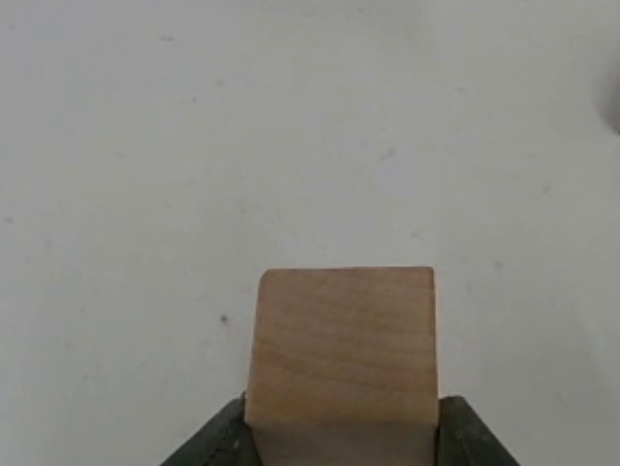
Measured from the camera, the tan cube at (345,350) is 0.13 m away.
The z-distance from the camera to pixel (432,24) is 0.30 m.
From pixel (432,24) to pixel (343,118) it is 0.05 m.
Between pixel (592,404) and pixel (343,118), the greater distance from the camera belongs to pixel (343,118).
